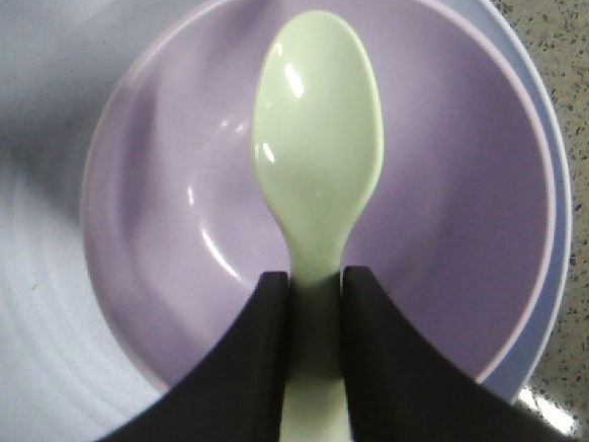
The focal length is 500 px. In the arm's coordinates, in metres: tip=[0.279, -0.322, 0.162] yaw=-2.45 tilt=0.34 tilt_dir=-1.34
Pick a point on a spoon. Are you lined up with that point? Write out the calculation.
Spoon: pixel (318, 118)
Spot straight below the gripper: (315, 302)
Gap right in the image ~ 0.003 m
Gap up in the image ~ 0.044 m
Image right, in the arm's axes = (cos(yaw), sin(yaw)) = (cos(-2.45), sin(-2.45)) = (-0.770, -0.638)
Image up, in the arm's axes = (-sin(yaw), cos(yaw)) = (0.638, -0.770)
Move = gap right * image right + gap up * image up = 0.003 * (-0.770, -0.638) + 0.044 * (0.638, -0.770) = (0.026, -0.036) m
New position = tip + move = (0.279, -0.322) + (0.026, -0.036) = (0.305, -0.358) m
Length of the move = sqrt(0.026**2 + (-0.036)**2) = 0.044 m
Lined up (within 0.02 m)? 0.044 >= 0.02, so no
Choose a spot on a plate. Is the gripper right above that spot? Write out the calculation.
Plate: pixel (73, 386)
Spot straight below the gripper: (315, 302)
Gap right in the image ~ -0.073 m
Gap up in the image ~ -0.049 m
Image right, in the arm's axes = (cos(yaw), sin(yaw)) = (cos(-2.45), sin(-2.45)) = (-0.770, -0.638)
Image up, in the arm's axes = (-sin(yaw), cos(yaw)) = (0.638, -0.770)
Move = gap right * image right + gap up * image up = -0.073 * (-0.770, -0.638) + (-0.049) * (0.638, -0.770) = (0.025, 0.084) m
New position = tip + move = (0.279, -0.322) + (0.025, 0.084) = (0.304, -0.238) m
Length of the move = sqrt(0.025**2 + 0.084**2) = 0.088 m
Lined up (within 0.02 m)? 0.088 >= 0.02, so no
